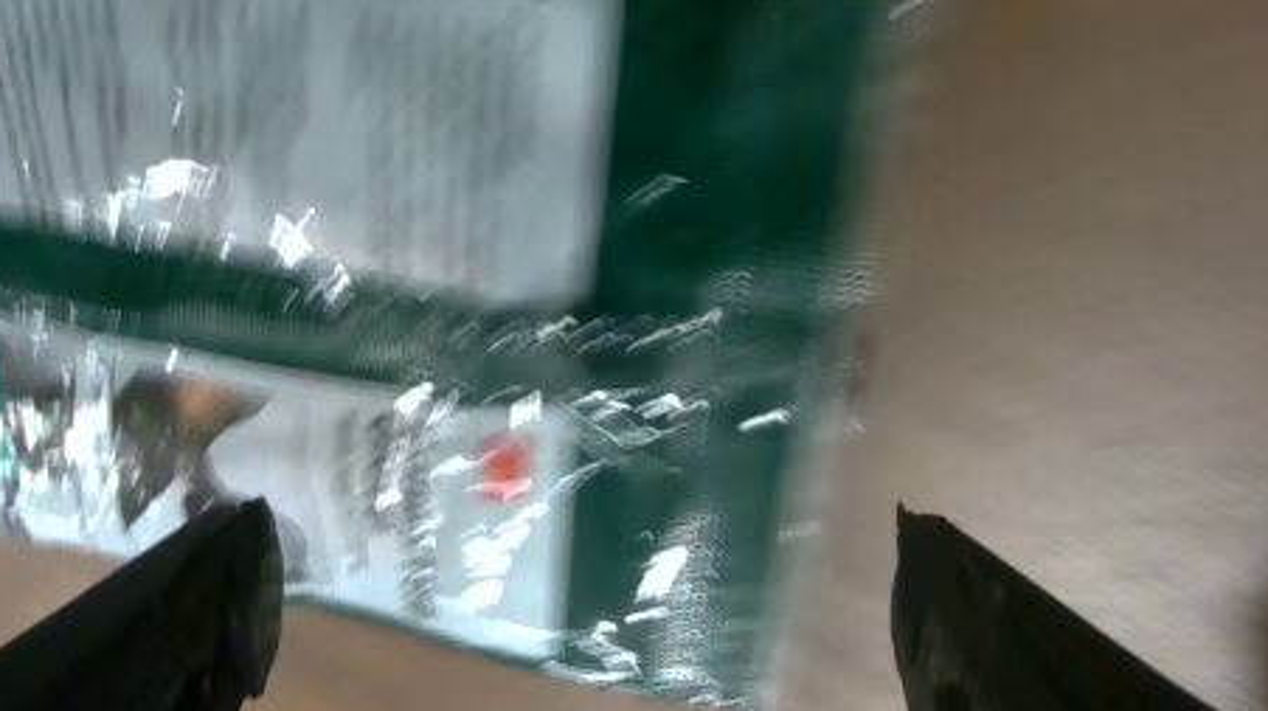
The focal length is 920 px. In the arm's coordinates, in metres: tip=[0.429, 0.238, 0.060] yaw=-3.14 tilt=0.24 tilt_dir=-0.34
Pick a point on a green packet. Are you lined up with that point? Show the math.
Green packet: pixel (184, 217)
Going straight down, the gripper lands at: (655, 305)
Offset right in the image ≈ -0.091 m
Offset up in the image ≈ 0.008 m
Image right, in the arm's axes = (cos(yaw), sin(yaw)) = (cos(-3.14), sin(-3.14)) = (-1.000, -0.002)
Image up, in the arm's axes = (-sin(yaw), cos(yaw)) = (0.002, -1.000)
Move = offset right * image right + offset up * image up = -0.091 * (-1.000, -0.002) + 0.008 * (0.002, -1.000) = (0.091, -0.008) m
Target = tip + move = (0.429, 0.238) + (0.091, -0.008) = (0.520, 0.230) m
Length of the move = sqrt(0.091^2 + (-0.008)^2) = 0.091 m
Lined up (within 0.02 m)? 0.091 >= 0.02, so no
